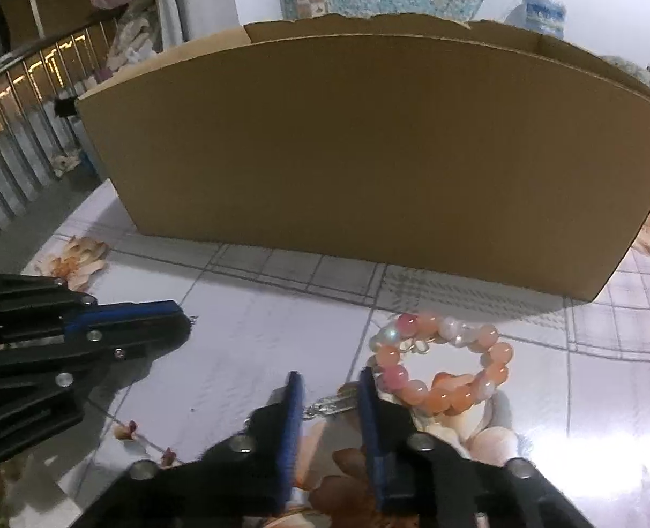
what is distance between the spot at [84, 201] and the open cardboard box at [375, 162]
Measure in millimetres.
315

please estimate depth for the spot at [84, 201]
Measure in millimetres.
278

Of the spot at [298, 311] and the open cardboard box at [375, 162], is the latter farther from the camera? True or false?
false

